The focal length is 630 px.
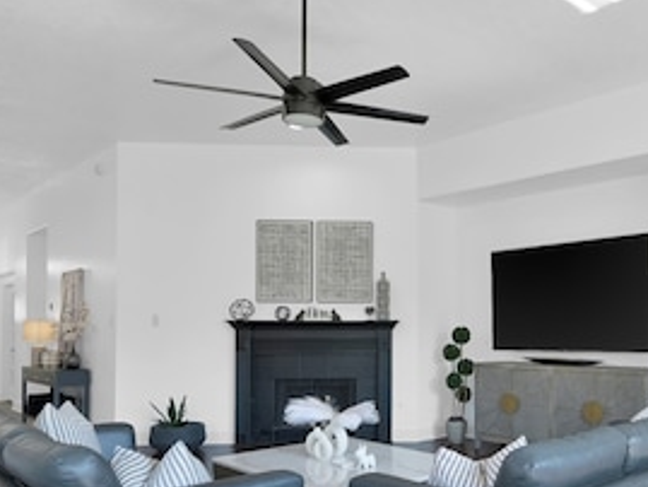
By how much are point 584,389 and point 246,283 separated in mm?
3539

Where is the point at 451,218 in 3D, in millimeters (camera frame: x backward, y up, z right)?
(-6882, 271, 1428)

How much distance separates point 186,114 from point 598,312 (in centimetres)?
406

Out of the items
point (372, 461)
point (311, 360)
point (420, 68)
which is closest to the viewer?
point (372, 461)

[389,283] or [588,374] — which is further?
[389,283]

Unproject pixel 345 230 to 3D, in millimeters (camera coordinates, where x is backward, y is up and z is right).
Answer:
(-6707, 112, 282)

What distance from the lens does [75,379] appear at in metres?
7.36

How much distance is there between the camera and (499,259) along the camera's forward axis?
631 cm

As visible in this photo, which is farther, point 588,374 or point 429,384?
point 429,384

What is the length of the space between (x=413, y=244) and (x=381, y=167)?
86 cm

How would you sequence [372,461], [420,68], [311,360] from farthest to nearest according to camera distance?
[311,360] > [420,68] > [372,461]

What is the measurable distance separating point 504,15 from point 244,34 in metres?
1.66

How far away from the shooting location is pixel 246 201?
6.91 meters

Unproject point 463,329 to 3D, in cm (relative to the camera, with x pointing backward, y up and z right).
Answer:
(-642, -89, 147)

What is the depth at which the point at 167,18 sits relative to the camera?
438 centimetres

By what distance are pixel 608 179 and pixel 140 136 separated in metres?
4.48

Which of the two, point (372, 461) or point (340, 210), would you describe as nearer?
point (372, 461)

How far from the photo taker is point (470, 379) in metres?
6.44

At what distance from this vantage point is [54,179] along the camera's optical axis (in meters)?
8.88

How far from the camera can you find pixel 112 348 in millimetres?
6880

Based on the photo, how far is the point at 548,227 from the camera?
19.6ft

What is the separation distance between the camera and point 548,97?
5.08 metres

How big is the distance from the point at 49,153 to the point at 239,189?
7.17 feet
